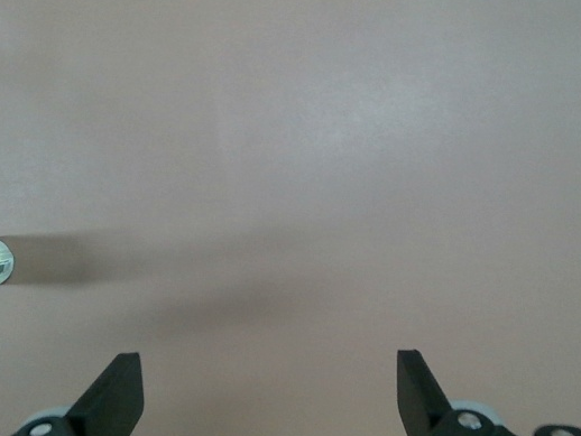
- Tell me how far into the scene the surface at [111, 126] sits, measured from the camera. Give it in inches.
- 24.9 inches
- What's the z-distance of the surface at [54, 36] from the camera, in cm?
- 61.7 centimetres
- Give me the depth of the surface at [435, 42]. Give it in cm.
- 59.6 centimetres
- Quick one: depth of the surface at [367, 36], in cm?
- 59.9 centimetres
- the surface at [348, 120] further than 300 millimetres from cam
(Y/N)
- Y
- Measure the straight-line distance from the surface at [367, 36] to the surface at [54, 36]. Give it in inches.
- 17.7 inches
